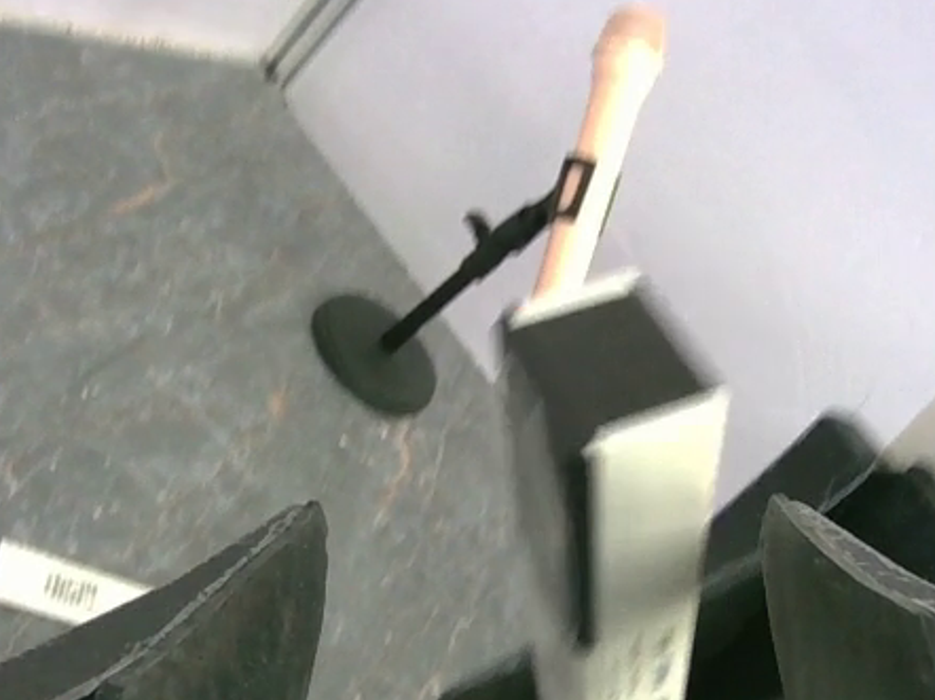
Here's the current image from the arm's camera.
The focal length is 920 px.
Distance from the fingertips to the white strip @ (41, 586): 37.1 cm.
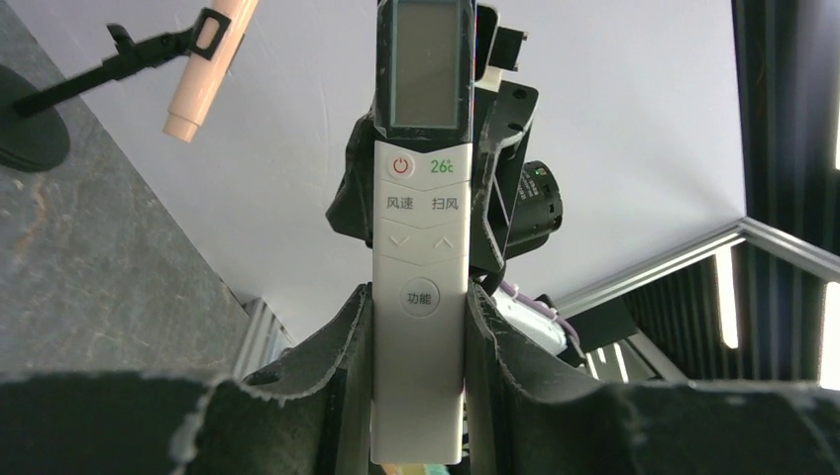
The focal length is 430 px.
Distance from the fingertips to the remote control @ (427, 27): 8.4 cm.
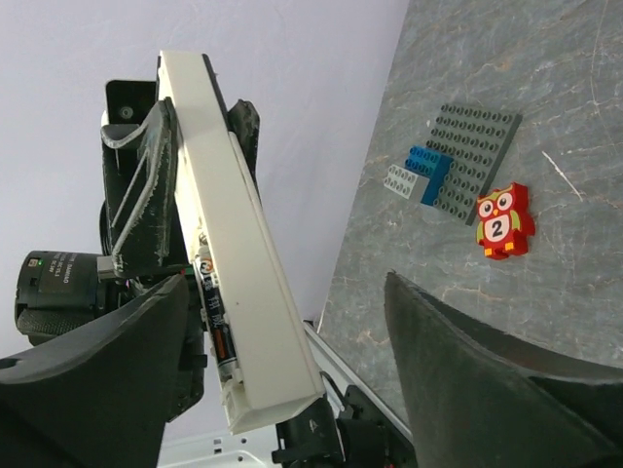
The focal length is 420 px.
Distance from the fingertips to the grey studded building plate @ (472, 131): 43.0 cm.
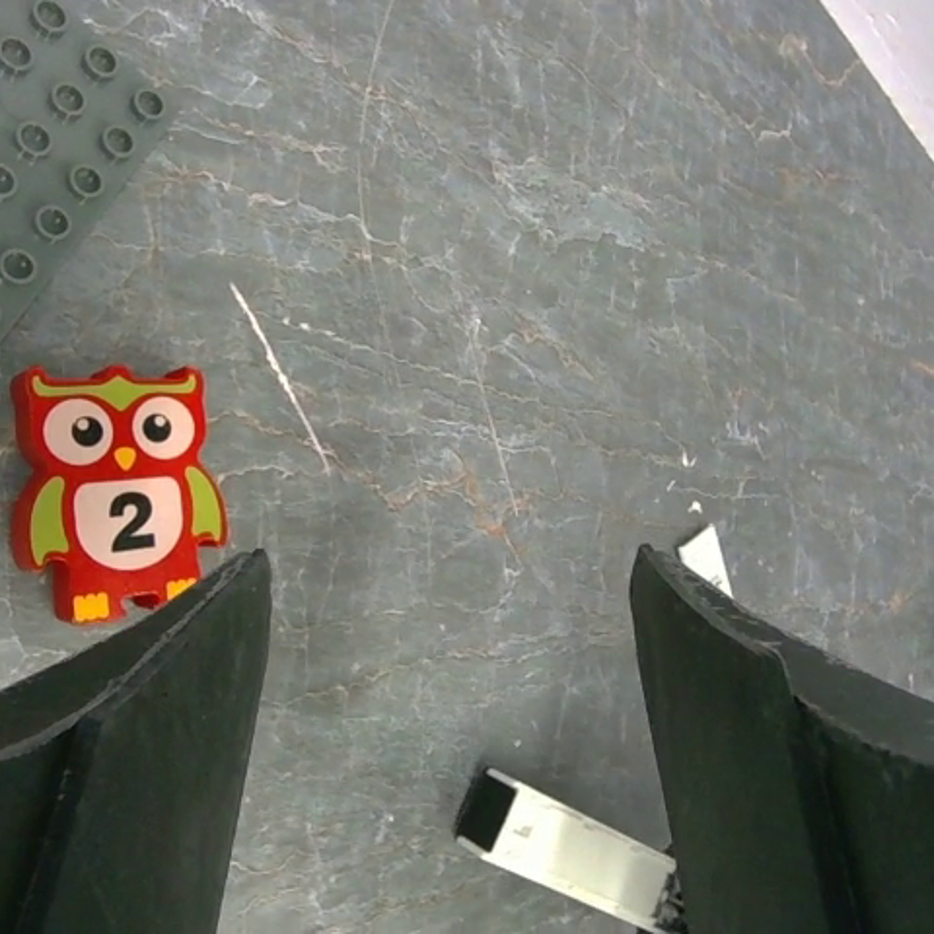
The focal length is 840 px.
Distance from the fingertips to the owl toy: 12.2 cm.
